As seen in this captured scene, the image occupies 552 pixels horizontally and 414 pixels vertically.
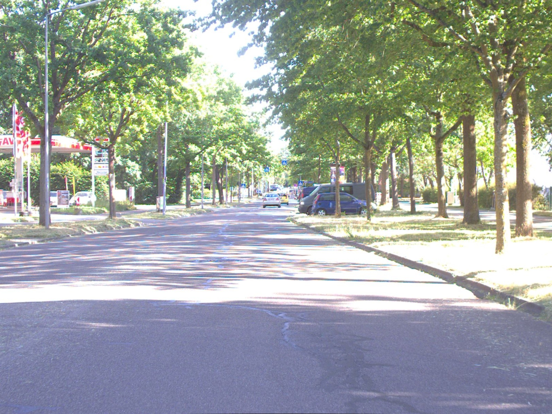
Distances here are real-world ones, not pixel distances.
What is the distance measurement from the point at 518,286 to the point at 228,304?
4685 mm

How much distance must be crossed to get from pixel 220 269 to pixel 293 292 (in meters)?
4.94

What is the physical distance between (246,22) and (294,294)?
1023 cm

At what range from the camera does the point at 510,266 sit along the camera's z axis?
21.2m

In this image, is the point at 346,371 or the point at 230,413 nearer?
the point at 230,413

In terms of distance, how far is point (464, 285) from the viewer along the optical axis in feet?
65.2

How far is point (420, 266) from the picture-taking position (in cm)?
2481

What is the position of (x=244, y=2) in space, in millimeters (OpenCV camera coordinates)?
(-660, -4300, 25058)

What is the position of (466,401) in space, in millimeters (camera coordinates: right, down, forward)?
(1414, 1434, 8775)

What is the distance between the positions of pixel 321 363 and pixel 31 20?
37635 millimetres

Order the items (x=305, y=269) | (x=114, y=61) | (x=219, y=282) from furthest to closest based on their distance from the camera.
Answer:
1. (x=114, y=61)
2. (x=305, y=269)
3. (x=219, y=282)

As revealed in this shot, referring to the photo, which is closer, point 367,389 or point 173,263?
point 367,389

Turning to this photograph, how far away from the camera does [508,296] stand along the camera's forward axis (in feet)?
56.8

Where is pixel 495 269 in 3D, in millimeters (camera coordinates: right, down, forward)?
(3806, 1086, 20512)

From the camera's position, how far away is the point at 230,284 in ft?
62.2

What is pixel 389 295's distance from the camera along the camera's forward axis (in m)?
17.7

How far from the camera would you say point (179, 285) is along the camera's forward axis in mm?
18679

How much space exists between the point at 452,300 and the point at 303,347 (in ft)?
19.7

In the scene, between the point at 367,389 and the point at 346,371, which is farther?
the point at 346,371

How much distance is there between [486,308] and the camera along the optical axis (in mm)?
15886

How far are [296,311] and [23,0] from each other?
33.5 meters

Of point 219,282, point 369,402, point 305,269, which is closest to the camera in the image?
point 369,402

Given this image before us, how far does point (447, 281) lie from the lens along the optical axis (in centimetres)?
2061
